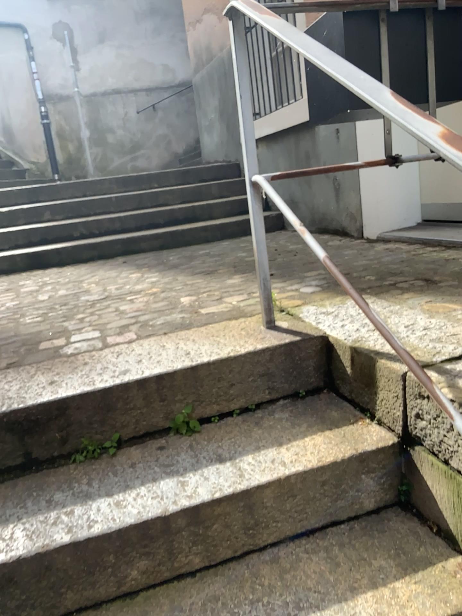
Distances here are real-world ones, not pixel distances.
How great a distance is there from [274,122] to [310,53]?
3.13 m

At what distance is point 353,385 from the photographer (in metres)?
1.38

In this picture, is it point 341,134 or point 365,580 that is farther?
point 341,134

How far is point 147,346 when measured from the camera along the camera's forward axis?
152cm

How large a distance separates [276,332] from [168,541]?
645 millimetres

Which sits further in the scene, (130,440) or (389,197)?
(389,197)

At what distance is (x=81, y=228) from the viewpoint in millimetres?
4145

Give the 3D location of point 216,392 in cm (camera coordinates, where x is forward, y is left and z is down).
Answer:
(140, 4, 25)

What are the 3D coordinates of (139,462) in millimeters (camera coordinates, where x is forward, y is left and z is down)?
(1250, 219, 389)

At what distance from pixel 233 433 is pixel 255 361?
205 millimetres

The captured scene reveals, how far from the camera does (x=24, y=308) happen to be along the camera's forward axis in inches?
92.3

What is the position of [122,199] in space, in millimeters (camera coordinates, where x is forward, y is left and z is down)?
(4566, 948, -898)

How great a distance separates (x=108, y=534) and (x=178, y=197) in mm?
3864

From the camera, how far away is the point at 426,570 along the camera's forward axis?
103 centimetres

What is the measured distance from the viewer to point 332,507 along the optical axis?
1.20 meters

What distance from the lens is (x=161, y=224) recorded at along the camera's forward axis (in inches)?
166

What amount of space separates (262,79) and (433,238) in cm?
253

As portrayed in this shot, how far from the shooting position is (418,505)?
117 centimetres

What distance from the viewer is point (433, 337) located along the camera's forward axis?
1.30 m

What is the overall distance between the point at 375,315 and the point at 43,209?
3556 mm

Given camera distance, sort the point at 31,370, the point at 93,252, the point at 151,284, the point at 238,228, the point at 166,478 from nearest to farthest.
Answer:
1. the point at 166,478
2. the point at 31,370
3. the point at 151,284
4. the point at 93,252
5. the point at 238,228

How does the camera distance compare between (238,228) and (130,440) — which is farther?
(238,228)

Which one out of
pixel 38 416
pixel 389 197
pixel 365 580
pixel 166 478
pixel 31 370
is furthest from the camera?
pixel 389 197
